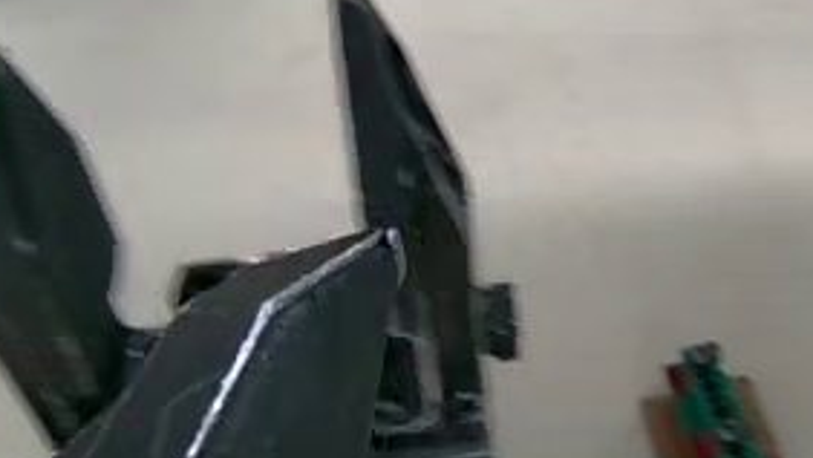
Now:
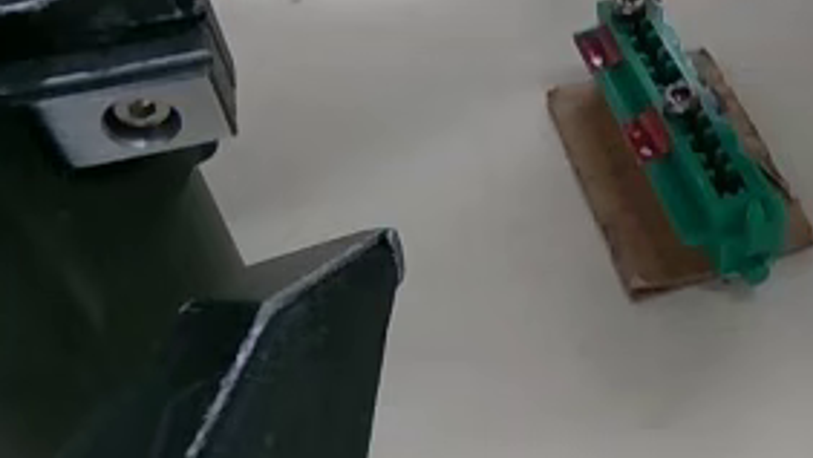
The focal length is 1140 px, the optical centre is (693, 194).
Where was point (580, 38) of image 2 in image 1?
[666, 369]
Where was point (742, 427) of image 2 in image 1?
out of view
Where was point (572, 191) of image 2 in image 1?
out of view
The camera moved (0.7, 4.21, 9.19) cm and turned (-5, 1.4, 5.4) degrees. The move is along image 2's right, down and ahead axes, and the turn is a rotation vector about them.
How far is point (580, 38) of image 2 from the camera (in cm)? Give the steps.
Match in image 1: (666, 369)
Lens distortion: small
Without the rotation = (666, 369) rotated by (5, -1.4, -5.4) degrees = (650, 272)
Shift in y = 272 - 38 = 234 px
Pixels from centre = 272 - 194 = 78 px
Depth = (focal length · move down - pixels from centre · move ahead) / shift = (1140 · 4.21 - 78 · 9.19) / 234 = (4799.4 - 716.82) / 234 = 4082.58 / 234 = 17.4 cm
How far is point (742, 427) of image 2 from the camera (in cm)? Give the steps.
Match in image 1: out of view, so can't triangulate
Depth ≈ 14.5 cm
